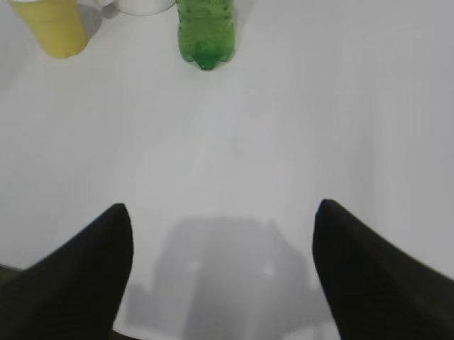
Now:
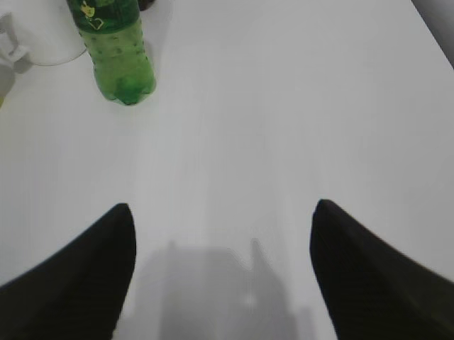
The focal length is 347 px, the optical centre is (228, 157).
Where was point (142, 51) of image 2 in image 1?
[230, 17]
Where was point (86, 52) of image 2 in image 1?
[175, 7]
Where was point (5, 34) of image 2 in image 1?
out of view
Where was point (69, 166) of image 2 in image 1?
[137, 120]
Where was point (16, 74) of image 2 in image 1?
[103, 18]
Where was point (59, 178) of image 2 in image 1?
[126, 130]
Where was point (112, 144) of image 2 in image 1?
[181, 107]
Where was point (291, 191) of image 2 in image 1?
[355, 196]
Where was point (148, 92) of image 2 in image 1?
[226, 60]
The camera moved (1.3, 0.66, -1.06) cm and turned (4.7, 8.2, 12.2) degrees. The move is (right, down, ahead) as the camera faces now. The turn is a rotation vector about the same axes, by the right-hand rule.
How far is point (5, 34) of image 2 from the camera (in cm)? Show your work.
Same point in image 1: out of view, so can't triangulate
Depth by eye ≈ 32.3 cm
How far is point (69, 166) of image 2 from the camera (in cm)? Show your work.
Same point in image 1: (137, 120)
Lens distortion: small
Without the rotation = (137, 120) rotated by (-4.7, -8.2, -12.2) degrees = (79, 174)
Shift in x = 79 - 69 = 10 px
Pixels from centre = 79 - 228 = -149 px
Depth = (focal length × move right - pixels from centre × move ahead) / shift = (347 × 1.3 - (-149) × (-1.06)) / 10 = (451.1 - 157.94) / 10 = 293.16 / 10 = 29.3 cm
